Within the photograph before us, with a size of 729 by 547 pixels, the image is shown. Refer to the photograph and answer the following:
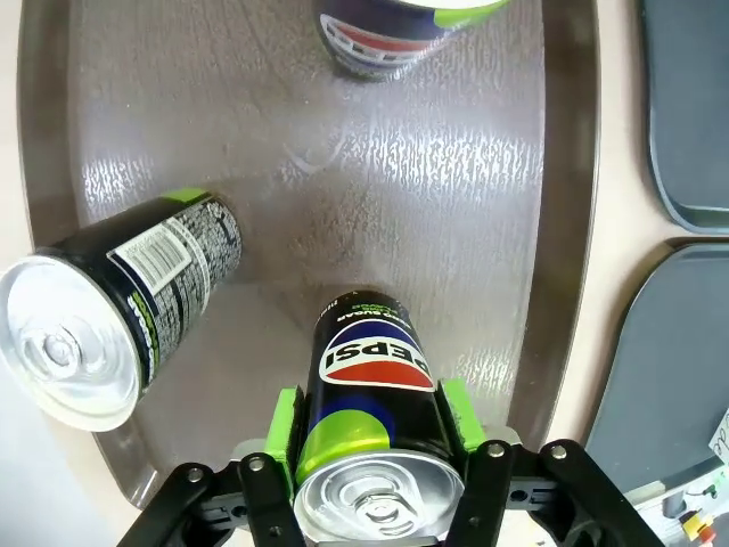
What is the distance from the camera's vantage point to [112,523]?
11.46 inches

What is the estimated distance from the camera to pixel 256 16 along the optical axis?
16.3cm

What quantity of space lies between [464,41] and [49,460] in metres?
0.434

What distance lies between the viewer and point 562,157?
189mm

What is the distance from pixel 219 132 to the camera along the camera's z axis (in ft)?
0.595

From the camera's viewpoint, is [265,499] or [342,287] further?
[342,287]

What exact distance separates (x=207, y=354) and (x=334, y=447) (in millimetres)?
139

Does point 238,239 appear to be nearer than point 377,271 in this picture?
Yes

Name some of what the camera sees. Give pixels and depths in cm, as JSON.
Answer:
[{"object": "brown plastic tray", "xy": [478, 228], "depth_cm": 20.5}, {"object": "Pepsi label", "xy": [370, 399], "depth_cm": 12.8}]

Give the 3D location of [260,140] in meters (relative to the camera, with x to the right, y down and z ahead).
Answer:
(-0.049, -0.065, 0.184)

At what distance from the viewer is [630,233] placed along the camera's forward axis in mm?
213

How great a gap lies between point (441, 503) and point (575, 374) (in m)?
0.179

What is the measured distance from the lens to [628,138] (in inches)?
7.61

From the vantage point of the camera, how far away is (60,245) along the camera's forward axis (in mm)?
85

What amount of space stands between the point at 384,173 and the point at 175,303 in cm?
11.8

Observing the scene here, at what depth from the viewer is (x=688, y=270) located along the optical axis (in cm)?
22.5

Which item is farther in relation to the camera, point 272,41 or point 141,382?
point 272,41

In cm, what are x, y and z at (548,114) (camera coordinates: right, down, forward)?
(9.4, -8.4, 18.6)
